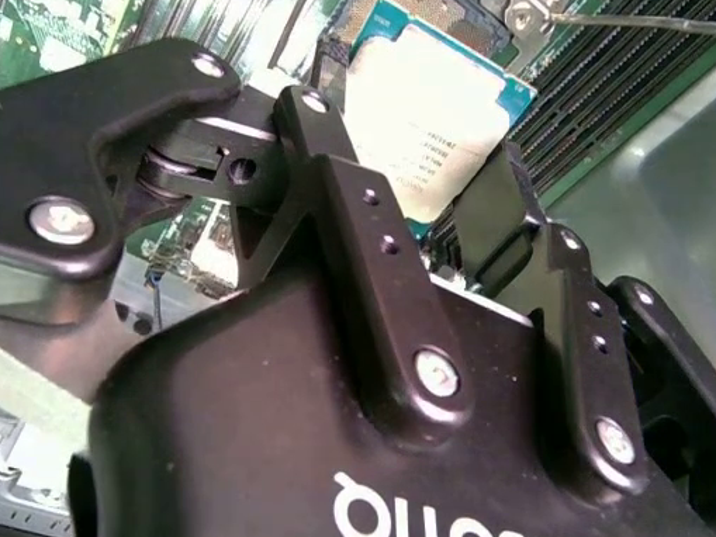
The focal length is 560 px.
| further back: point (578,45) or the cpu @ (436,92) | point (578,45) |
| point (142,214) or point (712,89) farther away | point (712,89) |
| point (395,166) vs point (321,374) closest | point (321,374) |
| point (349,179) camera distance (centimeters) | 8.2 |
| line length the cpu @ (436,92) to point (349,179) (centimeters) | 5.9 |
